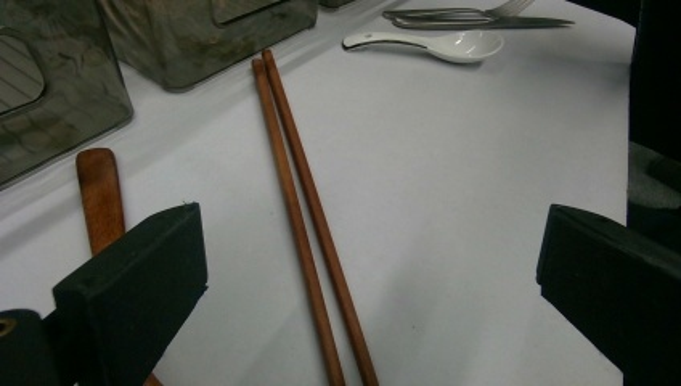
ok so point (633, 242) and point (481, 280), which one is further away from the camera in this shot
Point (481, 280).
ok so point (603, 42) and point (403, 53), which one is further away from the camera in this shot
Point (603, 42).
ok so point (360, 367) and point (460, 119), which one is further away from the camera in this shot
Point (460, 119).
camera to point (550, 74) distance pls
31.5 centimeters.
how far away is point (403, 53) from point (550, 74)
13.9 centimeters.
